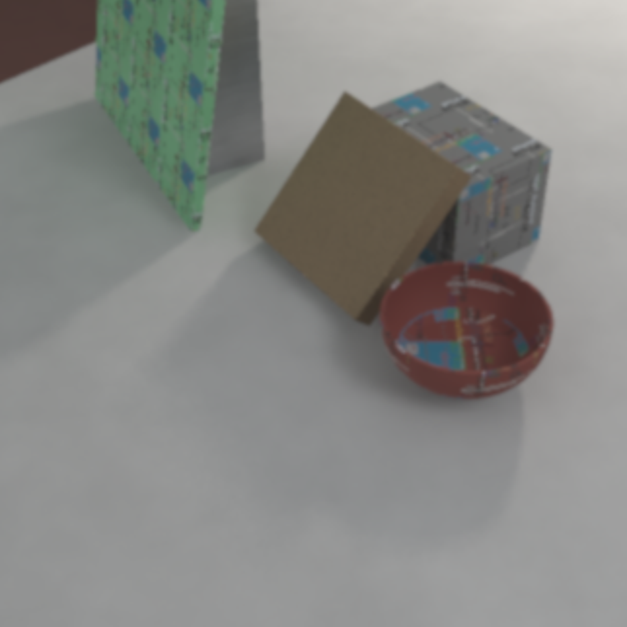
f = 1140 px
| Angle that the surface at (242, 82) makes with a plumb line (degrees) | 0 |
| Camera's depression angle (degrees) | 41 |
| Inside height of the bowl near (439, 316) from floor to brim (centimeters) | 2.8 |
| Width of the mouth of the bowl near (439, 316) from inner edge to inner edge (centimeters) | 8.0 |
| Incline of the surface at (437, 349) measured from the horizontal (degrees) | 0 |
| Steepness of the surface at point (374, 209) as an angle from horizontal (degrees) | 47 |
